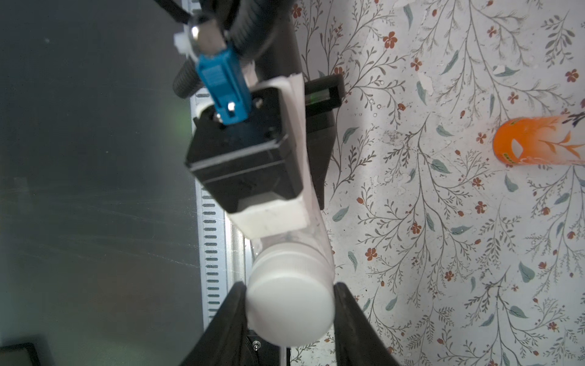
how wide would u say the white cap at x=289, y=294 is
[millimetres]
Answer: 34mm
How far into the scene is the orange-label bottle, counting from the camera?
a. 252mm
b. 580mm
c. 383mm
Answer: a. 252mm
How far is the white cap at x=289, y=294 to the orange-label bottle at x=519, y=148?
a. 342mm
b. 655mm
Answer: a. 342mm
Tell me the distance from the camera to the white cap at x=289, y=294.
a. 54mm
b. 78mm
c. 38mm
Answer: b. 78mm
